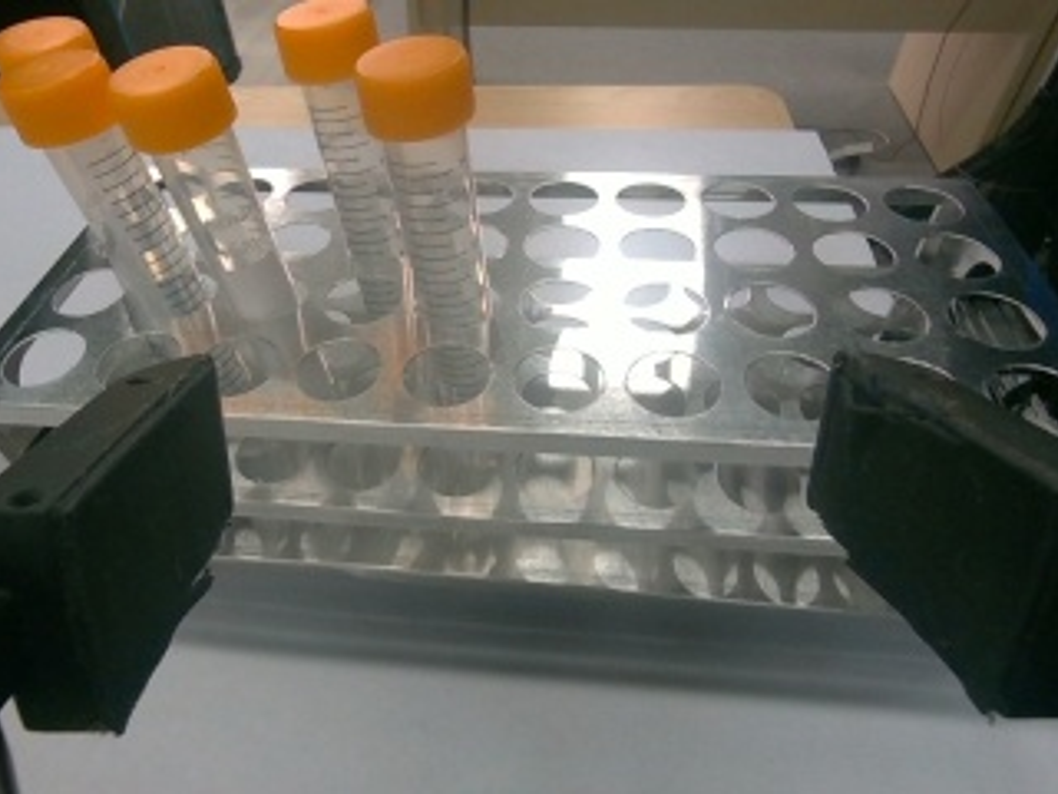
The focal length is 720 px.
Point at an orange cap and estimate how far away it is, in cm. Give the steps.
Location: (414, 71)
Opposite edges: (362, 94), (470, 82)
Size in the image = sqrt((470 - 362)**2 + (94 - 82)**2) = 109 px
Actual size ~ 1.9 cm
Distance from the camera = focal length * actual size / size in the image = 720 * 1.9 / 109 = 12.6 cm
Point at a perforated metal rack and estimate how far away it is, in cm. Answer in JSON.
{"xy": [623, 438], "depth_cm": 13.9}
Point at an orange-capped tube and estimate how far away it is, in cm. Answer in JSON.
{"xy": [47, 34], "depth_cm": 15.2}
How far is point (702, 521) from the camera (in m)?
0.157
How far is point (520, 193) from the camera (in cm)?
20.0
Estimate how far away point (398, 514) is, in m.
0.164
